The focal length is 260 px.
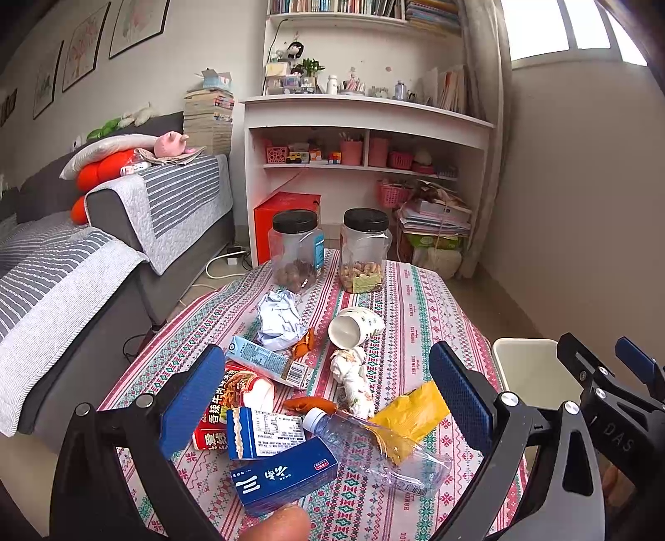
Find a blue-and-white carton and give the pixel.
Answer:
[266,431]

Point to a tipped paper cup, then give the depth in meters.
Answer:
[353,325], 0.369 meters

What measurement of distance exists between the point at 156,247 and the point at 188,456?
668mm

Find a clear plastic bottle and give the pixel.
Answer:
(374, 446)

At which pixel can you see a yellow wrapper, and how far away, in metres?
[412, 410], 0.292 metres

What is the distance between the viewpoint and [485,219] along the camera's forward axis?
3.152ft

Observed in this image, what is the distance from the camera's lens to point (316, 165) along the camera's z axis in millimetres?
1128

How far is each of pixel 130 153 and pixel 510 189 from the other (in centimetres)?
156.7

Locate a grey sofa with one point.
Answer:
[83, 258]

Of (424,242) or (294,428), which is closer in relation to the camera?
(294,428)

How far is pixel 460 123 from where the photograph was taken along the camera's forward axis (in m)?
0.798

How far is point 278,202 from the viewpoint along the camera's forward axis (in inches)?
44.63

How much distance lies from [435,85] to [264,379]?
1.336m

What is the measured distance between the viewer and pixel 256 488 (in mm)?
166

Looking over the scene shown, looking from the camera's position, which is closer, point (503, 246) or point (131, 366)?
point (131, 366)

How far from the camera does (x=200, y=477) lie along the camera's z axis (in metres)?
0.197

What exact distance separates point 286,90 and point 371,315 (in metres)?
1.100

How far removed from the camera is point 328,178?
1.323 metres

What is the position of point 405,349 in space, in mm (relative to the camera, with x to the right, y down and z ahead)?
(127, 136, 418)

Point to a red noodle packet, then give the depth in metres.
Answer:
(233, 396), 0.263 metres

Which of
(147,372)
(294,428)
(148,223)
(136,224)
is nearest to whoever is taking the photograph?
(294,428)

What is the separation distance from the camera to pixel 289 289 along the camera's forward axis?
565mm

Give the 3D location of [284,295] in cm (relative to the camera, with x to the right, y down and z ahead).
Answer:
(-7.7, 4.0, 40.3)
